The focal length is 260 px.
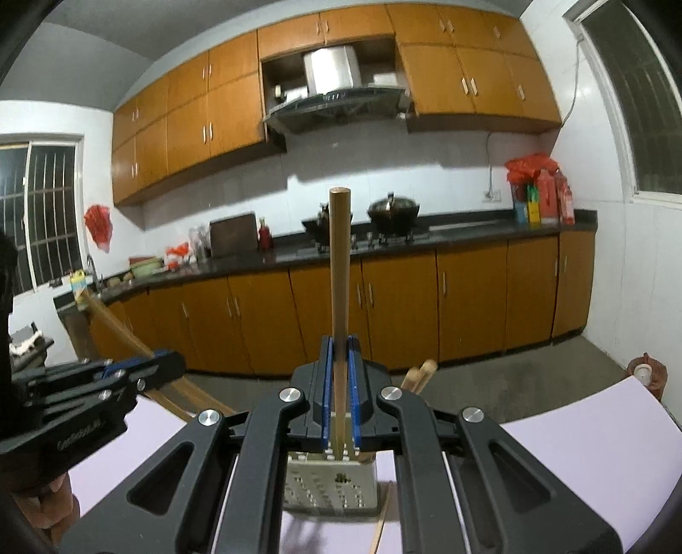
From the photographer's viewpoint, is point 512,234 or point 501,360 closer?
point 512,234

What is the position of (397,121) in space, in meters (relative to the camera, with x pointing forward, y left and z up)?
(1.634, -0.406, 1.123)

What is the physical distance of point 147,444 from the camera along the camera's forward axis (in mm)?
323

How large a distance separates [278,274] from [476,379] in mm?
1259

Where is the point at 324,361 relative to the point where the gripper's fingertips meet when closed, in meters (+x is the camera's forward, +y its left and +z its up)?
(-0.033, 0.007, 0.004)

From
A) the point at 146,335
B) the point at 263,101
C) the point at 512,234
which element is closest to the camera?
the point at 512,234

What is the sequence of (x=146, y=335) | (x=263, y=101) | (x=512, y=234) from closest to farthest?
(x=512, y=234), (x=263, y=101), (x=146, y=335)

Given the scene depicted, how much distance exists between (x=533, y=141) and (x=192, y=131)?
8.551 ft

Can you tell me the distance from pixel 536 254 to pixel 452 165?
0.88 m

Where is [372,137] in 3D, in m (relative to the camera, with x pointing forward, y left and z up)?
(1.688, -0.222, 0.995)

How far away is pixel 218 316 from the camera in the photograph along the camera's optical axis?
4.960 feet

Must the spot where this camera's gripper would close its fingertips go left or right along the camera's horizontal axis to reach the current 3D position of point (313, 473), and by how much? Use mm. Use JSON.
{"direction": "left", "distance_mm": 27}

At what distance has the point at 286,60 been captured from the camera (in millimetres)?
1324

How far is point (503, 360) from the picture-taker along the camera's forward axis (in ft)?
4.43

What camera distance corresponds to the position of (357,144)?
1.71m

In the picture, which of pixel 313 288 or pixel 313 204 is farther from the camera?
pixel 313 204

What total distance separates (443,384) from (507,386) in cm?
37.2

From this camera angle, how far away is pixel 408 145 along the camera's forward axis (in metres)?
1.67

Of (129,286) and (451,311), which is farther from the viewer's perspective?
(129,286)

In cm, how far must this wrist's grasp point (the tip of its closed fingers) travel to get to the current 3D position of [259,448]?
8.1

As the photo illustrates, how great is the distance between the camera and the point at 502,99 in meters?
1.16

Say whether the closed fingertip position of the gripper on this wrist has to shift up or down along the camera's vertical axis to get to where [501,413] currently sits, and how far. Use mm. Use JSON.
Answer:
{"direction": "down", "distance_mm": 620}

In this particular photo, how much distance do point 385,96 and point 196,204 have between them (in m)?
1.72

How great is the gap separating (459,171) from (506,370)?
1387 mm

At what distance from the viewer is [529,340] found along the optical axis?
51.81 inches

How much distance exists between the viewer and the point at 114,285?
62.89 inches

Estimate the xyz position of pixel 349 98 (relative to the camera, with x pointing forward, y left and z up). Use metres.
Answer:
(1.245, -0.048, 1.012)
